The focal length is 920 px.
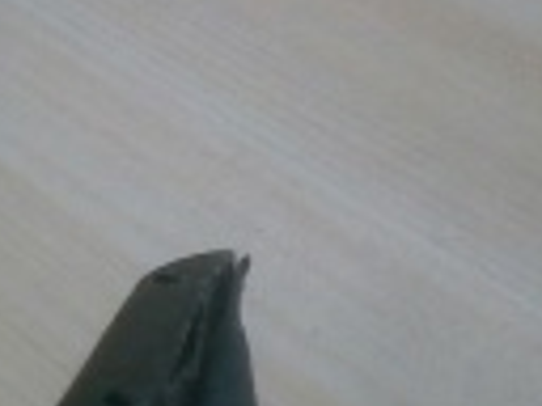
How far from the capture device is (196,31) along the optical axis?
0.646 feet

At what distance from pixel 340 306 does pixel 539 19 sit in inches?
2.82

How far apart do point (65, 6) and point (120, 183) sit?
47 mm

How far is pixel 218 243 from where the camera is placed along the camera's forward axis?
0.175 m

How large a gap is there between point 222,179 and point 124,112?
27 mm

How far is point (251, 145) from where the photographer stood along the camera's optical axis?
0.598 feet

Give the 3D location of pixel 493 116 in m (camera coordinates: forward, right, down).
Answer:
(0.175, 0.043, -0.017)

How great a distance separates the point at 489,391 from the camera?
153mm

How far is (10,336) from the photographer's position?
0.173m

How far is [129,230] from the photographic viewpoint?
17.9 centimetres

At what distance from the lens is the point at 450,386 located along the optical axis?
0.154 m

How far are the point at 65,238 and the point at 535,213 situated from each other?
8.9 centimetres

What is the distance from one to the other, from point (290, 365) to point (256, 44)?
0.227 feet

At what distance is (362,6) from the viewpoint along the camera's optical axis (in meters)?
0.192

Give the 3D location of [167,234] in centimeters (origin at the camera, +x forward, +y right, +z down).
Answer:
(17.7, -1.9, 0.6)

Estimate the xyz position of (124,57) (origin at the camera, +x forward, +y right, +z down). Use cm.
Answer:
(19.7, -3.0, -3.0)

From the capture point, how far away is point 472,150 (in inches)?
6.83
